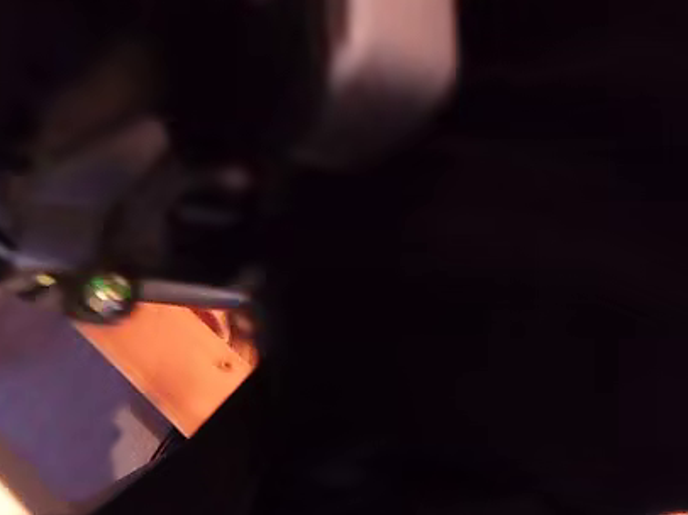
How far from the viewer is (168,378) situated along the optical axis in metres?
0.30

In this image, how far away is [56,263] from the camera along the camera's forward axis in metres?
0.15

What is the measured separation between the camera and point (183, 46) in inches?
3.98

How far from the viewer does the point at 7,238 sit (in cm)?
14.3

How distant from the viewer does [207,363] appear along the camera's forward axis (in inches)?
11.66

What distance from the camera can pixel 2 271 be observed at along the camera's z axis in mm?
150

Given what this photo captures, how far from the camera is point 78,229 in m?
0.14

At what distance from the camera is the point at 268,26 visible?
0.09 metres
